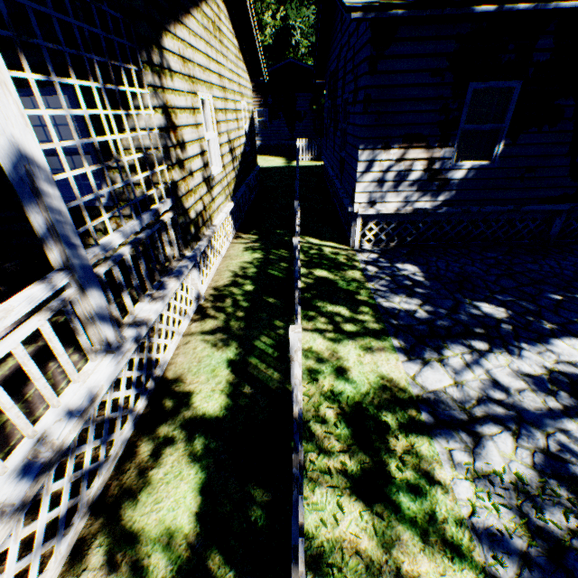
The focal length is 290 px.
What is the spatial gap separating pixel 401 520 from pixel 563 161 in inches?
320

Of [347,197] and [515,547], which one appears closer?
[515,547]

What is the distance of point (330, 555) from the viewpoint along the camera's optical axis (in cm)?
242

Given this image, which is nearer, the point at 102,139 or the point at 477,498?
the point at 477,498

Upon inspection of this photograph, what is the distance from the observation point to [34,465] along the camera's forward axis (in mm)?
2057

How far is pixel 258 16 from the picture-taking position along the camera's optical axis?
45438 mm

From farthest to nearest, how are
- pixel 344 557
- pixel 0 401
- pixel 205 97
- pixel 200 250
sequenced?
1. pixel 205 97
2. pixel 200 250
3. pixel 344 557
4. pixel 0 401

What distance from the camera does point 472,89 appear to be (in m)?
5.85

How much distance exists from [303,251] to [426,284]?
10.2ft

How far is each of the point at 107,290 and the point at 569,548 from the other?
4797mm

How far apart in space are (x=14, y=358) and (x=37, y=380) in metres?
1.35

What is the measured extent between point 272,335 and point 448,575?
3.33 metres

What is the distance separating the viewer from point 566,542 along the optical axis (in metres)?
2.44

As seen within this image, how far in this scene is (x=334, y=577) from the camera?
2.28m

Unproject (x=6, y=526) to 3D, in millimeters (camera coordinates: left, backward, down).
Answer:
(1752, -1794, 1477)

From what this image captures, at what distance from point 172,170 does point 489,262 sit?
7050mm

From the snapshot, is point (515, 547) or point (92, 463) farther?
point (92, 463)

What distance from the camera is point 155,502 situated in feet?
9.17

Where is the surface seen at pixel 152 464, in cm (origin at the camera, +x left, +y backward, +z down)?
(147, -310, 189)

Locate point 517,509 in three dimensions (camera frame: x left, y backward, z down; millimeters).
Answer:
(-2087, -2645, 2021)

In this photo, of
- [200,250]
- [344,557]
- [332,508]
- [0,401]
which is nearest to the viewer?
[0,401]

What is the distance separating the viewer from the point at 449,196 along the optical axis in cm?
695

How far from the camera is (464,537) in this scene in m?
2.49
